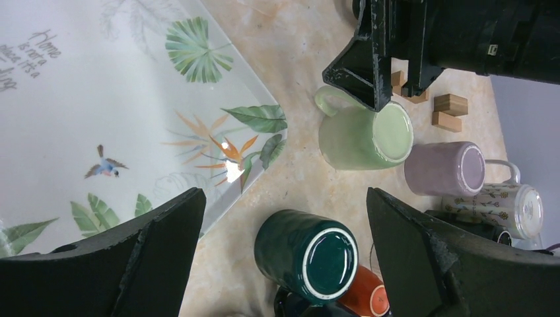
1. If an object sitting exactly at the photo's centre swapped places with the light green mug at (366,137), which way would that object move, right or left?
Right.
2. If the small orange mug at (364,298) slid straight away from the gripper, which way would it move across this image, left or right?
Right.
